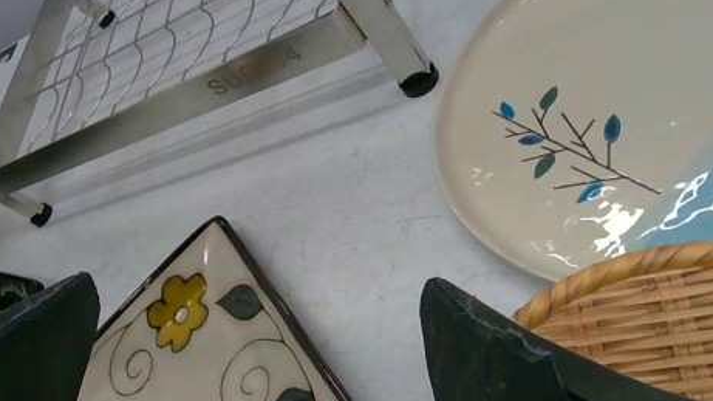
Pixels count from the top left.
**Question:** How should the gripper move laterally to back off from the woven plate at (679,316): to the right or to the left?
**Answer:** Left

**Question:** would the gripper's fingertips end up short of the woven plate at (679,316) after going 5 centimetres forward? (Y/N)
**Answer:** N

